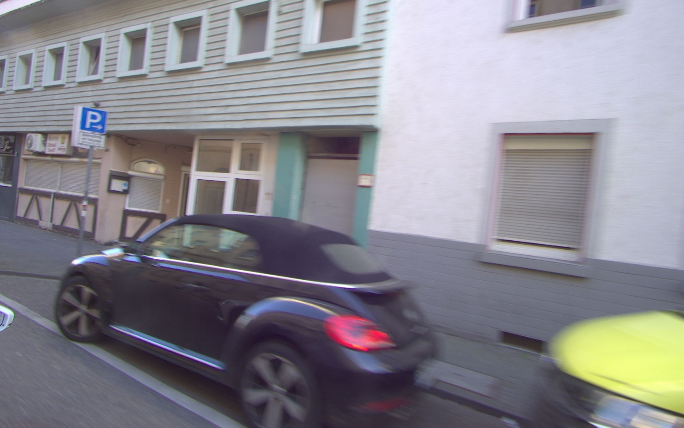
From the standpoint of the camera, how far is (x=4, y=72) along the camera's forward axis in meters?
11.8

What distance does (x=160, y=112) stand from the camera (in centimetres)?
823

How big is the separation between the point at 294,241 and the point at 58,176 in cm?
1170

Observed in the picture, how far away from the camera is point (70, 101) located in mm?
10031

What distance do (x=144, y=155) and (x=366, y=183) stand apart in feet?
24.2

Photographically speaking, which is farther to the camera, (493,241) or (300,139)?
(300,139)

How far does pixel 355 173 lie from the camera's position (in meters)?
6.39

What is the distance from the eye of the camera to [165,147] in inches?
398

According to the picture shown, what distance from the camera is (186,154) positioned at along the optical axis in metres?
10.3

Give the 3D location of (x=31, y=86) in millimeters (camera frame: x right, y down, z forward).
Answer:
(-9768, -4139, 11000)

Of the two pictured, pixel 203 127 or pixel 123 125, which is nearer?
pixel 203 127

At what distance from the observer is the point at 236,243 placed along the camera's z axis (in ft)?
9.97

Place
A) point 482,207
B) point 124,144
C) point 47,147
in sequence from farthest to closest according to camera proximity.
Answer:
point 47,147 > point 124,144 > point 482,207

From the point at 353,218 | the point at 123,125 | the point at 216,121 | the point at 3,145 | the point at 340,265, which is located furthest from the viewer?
the point at 3,145

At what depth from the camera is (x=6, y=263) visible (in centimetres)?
657

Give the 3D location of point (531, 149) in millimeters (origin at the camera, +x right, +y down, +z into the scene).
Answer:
(2657, -1006, 4960)

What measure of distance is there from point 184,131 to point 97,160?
4.08m

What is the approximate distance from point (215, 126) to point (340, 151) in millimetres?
2926

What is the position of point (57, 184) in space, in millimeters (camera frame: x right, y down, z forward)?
(-8804, -1157, 10818)

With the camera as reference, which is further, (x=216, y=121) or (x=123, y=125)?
(x=123, y=125)

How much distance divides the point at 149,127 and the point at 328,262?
7557 millimetres

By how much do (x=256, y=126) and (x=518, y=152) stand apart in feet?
15.2

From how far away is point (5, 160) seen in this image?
13.3 m
